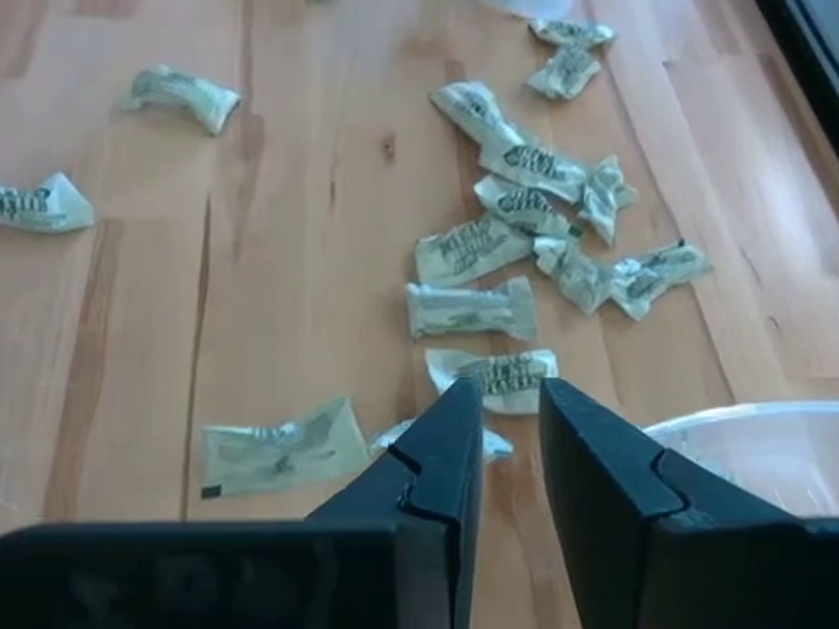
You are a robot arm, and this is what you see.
Question: gripper pushed 300 millimetres where it points... still short of the squarish container @ (831, 456)? Write 1 for yes and 0 for no.
Answer: 0

Question: Operator question: how far should I jog the arm left/right and up/down to center on the squarish container @ (831, 456) (millimeters)? Reply in plain English.
Answer: 151 millimetres right and 93 millimetres down.

Question: does the packet @ (513, 373) fall within 260 millimetres of gripper tips
Write 1 for yes and 0 for no.
Answer: 1

